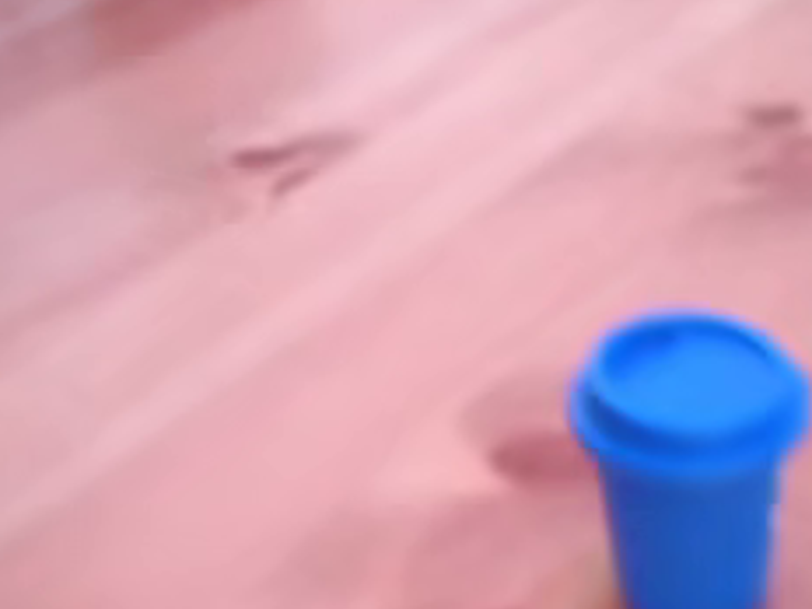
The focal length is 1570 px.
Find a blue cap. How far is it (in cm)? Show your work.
Location: (687, 393)
Opposite edges: (575, 393), (810, 393)
Size in pixels = 810 − 575 = 235 px
True size ≈ 3.5 cm
Distance from the camera = focal length × true size / size in pixels = 1570 × 3.5 / 235 = 23.4 cm
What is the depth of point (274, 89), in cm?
43.0
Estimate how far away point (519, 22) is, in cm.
45.8
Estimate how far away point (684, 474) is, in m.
0.224
